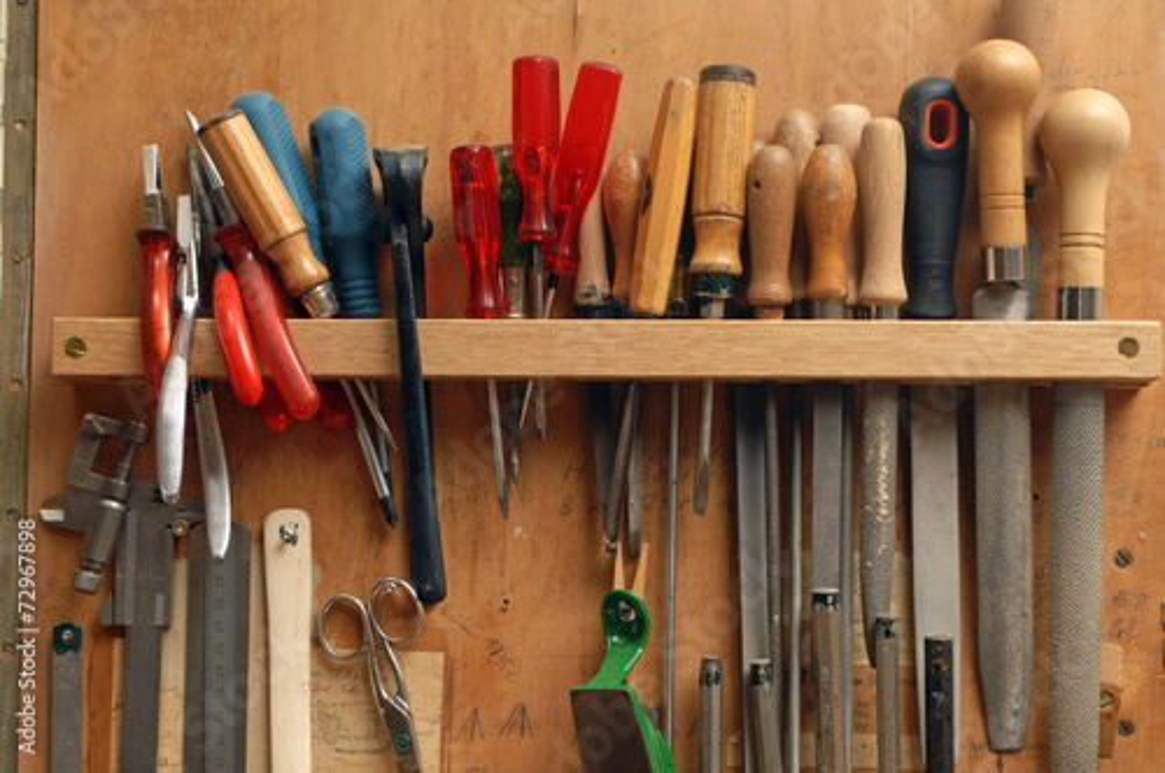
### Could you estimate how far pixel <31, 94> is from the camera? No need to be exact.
approx. 0.90 m

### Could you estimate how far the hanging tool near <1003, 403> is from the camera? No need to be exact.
approx. 0.86 m

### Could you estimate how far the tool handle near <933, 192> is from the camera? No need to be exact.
approx. 0.85 m

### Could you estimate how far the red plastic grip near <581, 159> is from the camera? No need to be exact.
approx. 0.84 m

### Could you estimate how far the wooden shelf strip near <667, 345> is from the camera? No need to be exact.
approx. 0.84 m

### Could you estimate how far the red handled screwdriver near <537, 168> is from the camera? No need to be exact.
approx. 0.84 m

